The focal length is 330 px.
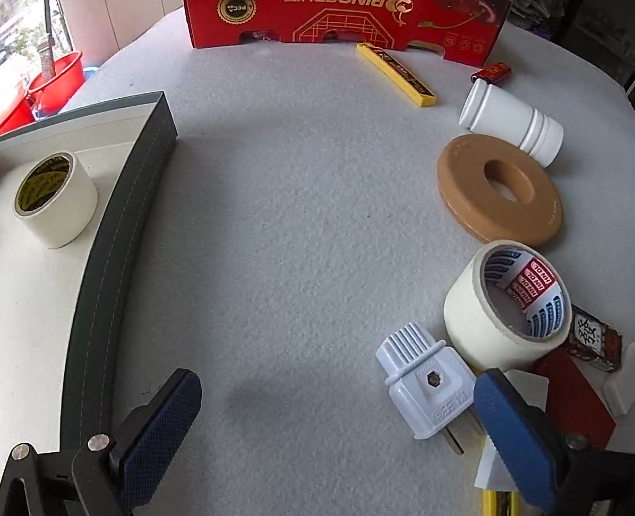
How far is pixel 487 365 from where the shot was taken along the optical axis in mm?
112

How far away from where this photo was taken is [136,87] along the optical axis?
0.22 m

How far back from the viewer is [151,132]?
147 millimetres

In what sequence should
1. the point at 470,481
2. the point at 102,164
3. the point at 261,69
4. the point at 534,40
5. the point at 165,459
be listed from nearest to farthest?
the point at 165,459, the point at 470,481, the point at 102,164, the point at 261,69, the point at 534,40

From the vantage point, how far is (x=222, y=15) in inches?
8.65

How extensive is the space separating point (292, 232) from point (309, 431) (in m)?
0.09

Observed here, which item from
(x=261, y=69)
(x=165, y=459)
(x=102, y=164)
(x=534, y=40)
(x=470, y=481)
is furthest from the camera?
(x=534, y=40)

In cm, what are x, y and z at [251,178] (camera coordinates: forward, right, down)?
(16.9, -3.5, -4.2)

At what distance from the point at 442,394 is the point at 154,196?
16.8 cm

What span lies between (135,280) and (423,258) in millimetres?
139

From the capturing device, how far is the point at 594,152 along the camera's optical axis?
0.705 feet

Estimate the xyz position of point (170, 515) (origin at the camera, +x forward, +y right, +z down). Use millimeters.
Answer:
(91, -62, 102)

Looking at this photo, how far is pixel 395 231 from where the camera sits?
0.16m

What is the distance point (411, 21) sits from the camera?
224 mm

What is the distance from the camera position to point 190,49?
249 millimetres

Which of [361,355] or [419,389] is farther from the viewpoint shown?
[361,355]

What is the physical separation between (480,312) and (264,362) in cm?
8.5

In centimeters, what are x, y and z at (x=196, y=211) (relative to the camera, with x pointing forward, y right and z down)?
(15.8, -6.2, -2.4)

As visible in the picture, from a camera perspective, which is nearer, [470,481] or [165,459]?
[165,459]

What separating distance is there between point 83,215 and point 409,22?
0.945 feet

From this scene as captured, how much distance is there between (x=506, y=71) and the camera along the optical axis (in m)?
0.25

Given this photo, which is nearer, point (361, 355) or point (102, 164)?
point (361, 355)

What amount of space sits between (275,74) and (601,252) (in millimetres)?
269
